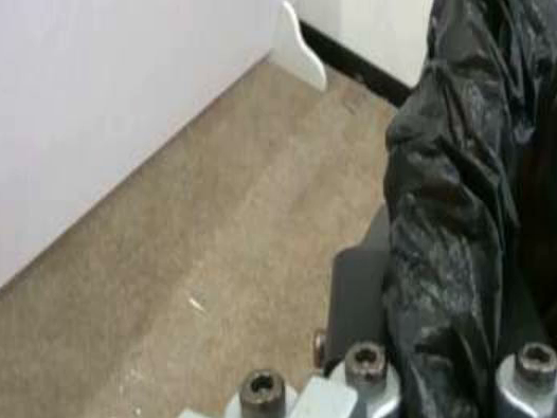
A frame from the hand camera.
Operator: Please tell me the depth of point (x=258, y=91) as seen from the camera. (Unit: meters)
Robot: Around 1.077 m.
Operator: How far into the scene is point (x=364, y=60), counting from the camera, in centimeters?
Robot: I'd estimate 121.0 cm.
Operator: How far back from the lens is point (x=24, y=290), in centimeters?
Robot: Somewhere near 65.6 cm.
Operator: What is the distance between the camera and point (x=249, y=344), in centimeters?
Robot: Somewhere near 68.3 cm.
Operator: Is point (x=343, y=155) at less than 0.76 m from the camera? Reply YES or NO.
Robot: NO
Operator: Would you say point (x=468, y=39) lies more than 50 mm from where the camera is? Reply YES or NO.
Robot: YES
